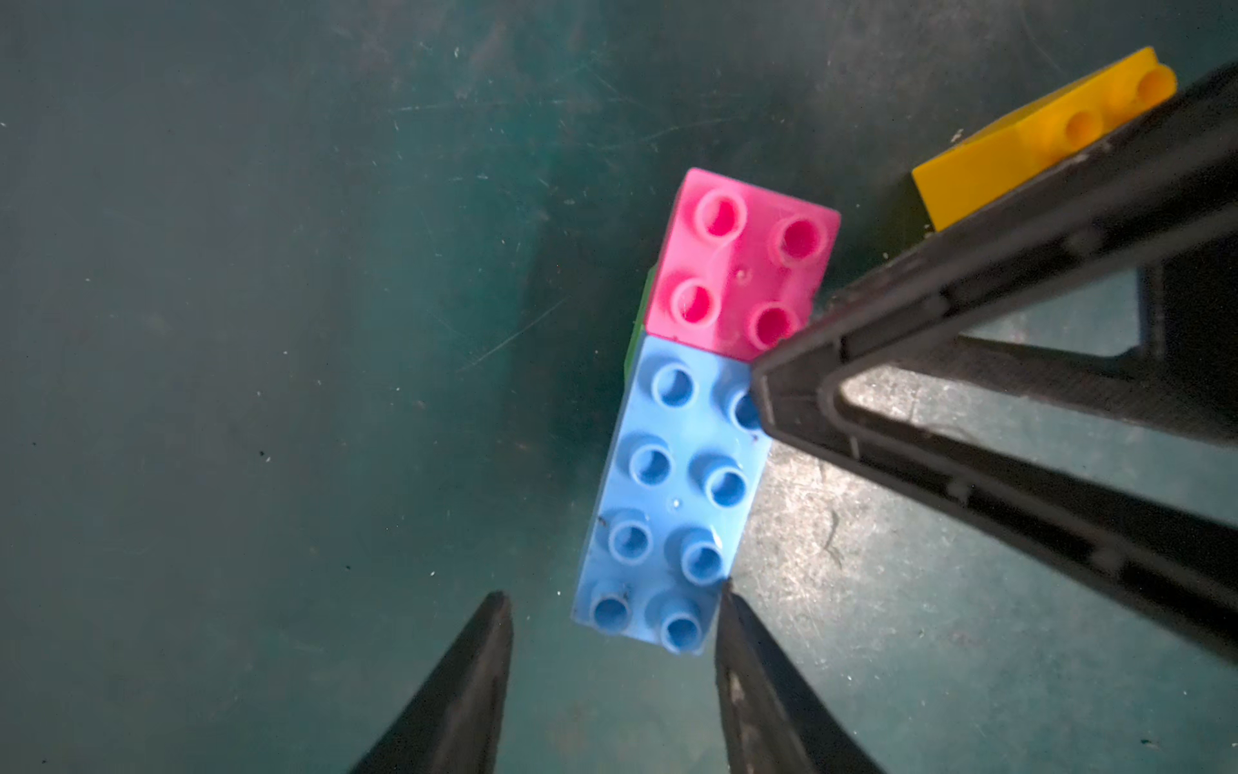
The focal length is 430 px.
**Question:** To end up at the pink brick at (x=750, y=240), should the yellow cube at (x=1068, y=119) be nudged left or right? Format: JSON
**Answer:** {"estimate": "left"}

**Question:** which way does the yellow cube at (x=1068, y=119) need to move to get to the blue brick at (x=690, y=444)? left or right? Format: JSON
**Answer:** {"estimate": "left"}

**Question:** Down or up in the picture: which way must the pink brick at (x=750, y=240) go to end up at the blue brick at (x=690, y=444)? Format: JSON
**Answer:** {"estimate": "down"}

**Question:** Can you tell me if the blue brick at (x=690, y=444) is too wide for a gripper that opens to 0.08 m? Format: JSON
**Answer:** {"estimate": false}

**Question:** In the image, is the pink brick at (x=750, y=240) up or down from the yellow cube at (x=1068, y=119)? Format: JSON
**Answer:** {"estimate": "down"}

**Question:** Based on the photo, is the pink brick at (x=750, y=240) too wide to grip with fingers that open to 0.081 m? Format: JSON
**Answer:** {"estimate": false}

